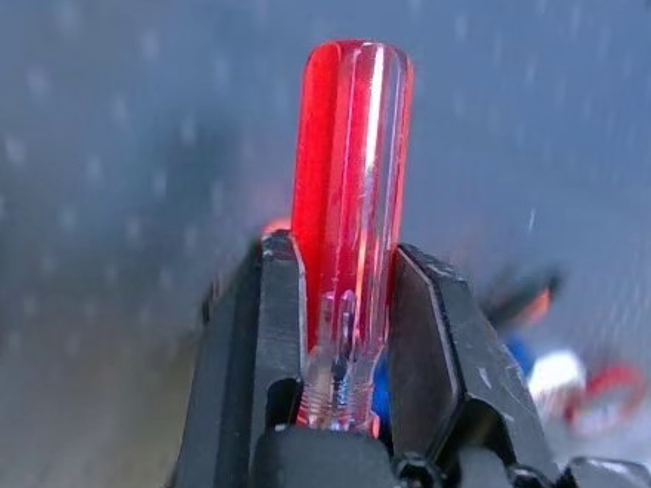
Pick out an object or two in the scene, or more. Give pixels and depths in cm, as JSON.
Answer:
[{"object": "handle", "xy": [343, 226], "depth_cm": 12.1}]

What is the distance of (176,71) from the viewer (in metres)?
0.179

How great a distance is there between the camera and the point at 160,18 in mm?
165

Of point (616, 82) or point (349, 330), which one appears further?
point (616, 82)

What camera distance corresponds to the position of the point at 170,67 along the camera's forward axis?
17.7cm

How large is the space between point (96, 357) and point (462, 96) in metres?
0.191

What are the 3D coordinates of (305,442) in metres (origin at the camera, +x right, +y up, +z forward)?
(-0.002, -0.021, 0.063)

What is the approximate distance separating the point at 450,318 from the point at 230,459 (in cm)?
4.3

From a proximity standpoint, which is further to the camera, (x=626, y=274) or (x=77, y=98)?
(x=626, y=274)

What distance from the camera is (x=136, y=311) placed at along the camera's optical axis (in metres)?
0.244

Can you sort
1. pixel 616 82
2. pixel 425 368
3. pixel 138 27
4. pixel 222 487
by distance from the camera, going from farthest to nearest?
pixel 616 82
pixel 138 27
pixel 425 368
pixel 222 487

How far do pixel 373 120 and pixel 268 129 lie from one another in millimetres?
95

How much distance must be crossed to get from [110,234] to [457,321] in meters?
0.153

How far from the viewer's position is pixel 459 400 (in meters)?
0.081

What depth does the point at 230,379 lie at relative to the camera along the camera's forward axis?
0.275ft

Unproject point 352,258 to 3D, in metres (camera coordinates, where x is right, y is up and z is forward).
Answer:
(0.005, -0.003, 0.121)

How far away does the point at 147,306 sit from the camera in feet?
0.802

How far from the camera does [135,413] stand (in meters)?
0.293
